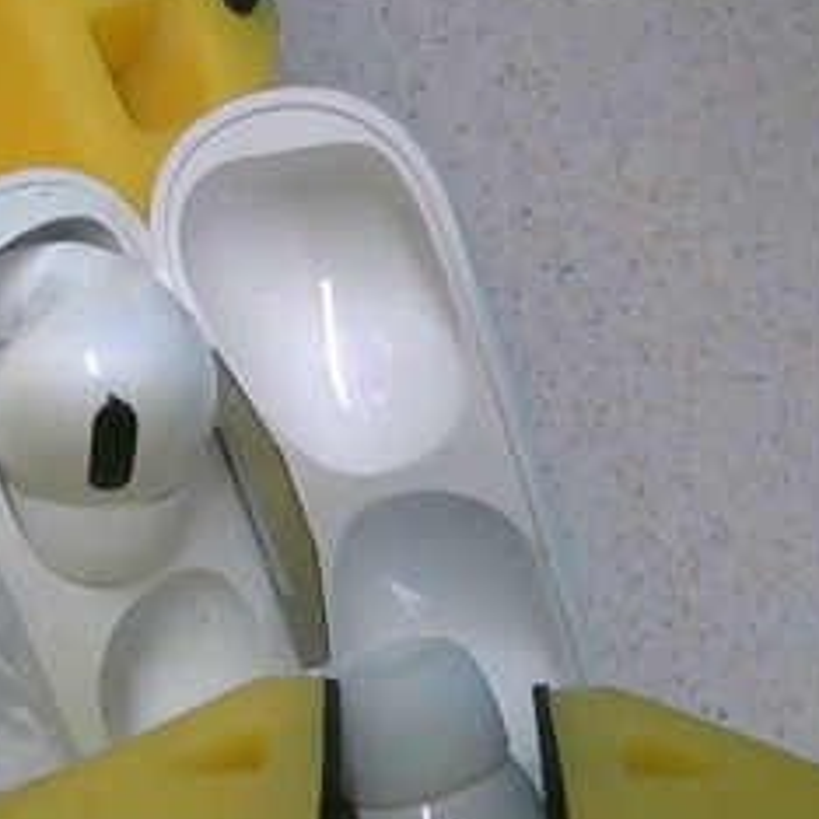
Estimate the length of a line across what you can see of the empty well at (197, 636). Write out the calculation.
Physical span ≈ 1.1 cm
Edge pixels: (104, 672), (255, 615)
Span in pixels = √((255 − 104)² + (672 − 615)²) = 161 px
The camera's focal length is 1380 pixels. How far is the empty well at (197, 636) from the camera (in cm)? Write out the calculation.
Distance = focal length × physical span / span in pixels = 1380 × 1.1 / 161 = 9.4 cm
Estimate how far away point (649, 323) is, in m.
0.537
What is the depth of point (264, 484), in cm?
9.8
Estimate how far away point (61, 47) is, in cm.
10.2
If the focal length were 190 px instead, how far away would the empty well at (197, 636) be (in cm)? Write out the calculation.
Distance = focal length × physical span / span in pixels = 190 × 1.1 / 161 = 1.3 cm
